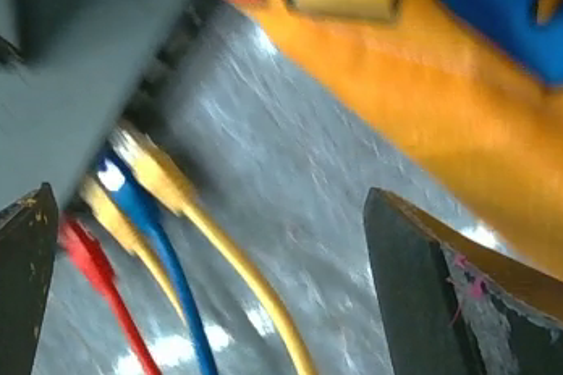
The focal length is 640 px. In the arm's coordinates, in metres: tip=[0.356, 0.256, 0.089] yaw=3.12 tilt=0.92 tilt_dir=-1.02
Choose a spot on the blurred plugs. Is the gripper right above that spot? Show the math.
Blurred plugs: pixel (122, 190)
Where the gripper would land: (345, 159)
Gap right in the picture ~ -0.089 m
Gap up in the picture ~ -0.020 m
Picture right, in the arm's axes = (cos(yaw), sin(yaw)) = (cos(3.12), sin(3.12)) = (-1.000, 0.022)
Picture up, in the arm's axes = (-sin(yaw), cos(yaw)) = (-0.022, -1.000)
Move = gap right * picture right + gap up * picture up = -0.089 * (-1.000, 0.022) + (-0.020) * (-0.022, -1.000) = (0.089, 0.018) m
New position = tip + move = (0.356, 0.256) + (0.089, 0.018) = (0.445, 0.274) m
Length of the move = sqrt(0.089**2 + 0.018**2) = 0.091 m
Lined up (within 0.02 m)? 0.091 >= 0.02, so no
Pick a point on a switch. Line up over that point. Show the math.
Switch: pixel (29, 96)
Where the gripper would land: (345, 159)
Gap right in the picture ~ -0.134 m
Gap up in the picture ~ 0.016 m
Picture right, in the arm's axes = (cos(yaw), sin(yaw)) = (cos(3.12), sin(3.12)) = (-1.000, 0.022)
Picture up, in the arm's axes = (-sin(yaw), cos(yaw)) = (-0.022, -1.000)
Move = gap right * picture right + gap up * picture up = -0.134 * (-1.000, 0.022) + 0.016 * (-0.022, -1.000) = (0.134, -0.019) m
New position = tip + move = (0.356, 0.256) + (0.134, -0.019) = (0.490, 0.237) m
Length of the move = sqrt(0.134**2 + (-0.019)**2) = 0.135 m
Lined up before moving (within 0.02 m)? 0.135 >= 0.02, so no
